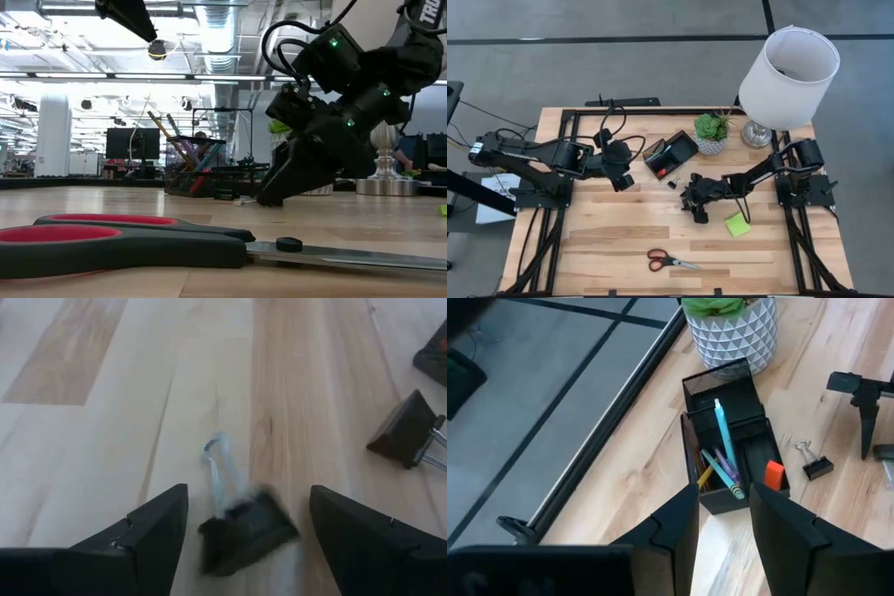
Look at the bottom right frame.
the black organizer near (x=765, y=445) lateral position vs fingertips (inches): right 3
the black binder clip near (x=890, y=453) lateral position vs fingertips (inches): right 9
